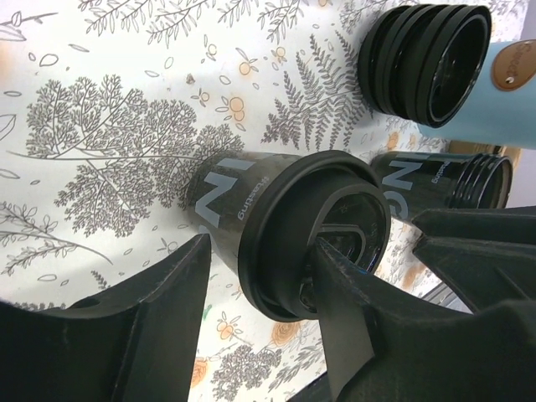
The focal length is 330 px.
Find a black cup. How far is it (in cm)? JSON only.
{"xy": [263, 205], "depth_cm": 13.6}
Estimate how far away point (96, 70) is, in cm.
16.6
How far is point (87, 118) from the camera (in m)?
0.170
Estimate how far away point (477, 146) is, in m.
0.418
